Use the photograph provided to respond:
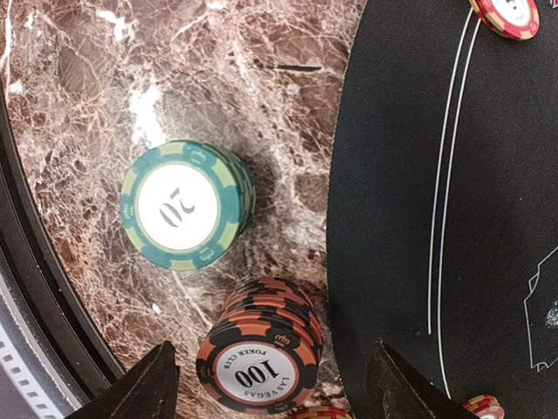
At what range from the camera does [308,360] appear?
0.275 ft

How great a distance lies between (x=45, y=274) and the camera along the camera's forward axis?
128mm

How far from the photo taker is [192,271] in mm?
121

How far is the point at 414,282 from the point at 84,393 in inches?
7.84

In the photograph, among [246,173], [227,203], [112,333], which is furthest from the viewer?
[112,333]

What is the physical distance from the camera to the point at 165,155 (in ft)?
0.28

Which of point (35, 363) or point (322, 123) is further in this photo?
point (35, 363)

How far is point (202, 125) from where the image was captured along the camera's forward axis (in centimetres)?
11.3

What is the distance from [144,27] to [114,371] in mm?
174

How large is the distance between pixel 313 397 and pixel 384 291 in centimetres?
6.6

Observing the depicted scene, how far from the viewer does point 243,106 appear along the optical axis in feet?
0.36

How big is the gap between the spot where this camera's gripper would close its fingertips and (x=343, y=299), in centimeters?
4.0

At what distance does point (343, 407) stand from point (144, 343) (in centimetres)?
10.6

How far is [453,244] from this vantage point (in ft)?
0.36

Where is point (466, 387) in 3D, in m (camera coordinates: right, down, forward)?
(0.108, 0.098, 0.121)

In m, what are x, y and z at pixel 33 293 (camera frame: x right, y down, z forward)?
(-0.136, 0.048, 0.129)

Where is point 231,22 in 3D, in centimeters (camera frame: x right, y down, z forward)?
(-1.6, -7.7, 10.6)

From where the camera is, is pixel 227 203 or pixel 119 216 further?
pixel 119 216

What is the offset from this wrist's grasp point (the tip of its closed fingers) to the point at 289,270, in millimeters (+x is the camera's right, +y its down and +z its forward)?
(7, -28, 25)

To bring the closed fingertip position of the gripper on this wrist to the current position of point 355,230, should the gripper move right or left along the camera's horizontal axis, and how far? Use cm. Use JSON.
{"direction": "right", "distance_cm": 3.2}

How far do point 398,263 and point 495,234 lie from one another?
51 mm

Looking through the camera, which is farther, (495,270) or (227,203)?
(495,270)

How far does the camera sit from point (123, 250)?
0.12 meters

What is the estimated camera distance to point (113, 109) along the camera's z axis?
0.373 ft

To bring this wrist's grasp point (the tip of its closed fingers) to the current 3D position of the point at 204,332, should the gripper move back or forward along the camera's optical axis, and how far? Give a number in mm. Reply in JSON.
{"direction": "forward", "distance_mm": 32}

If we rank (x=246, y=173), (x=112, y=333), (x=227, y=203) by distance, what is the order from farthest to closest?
(x=112, y=333) → (x=246, y=173) → (x=227, y=203)

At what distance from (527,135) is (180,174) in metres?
0.15
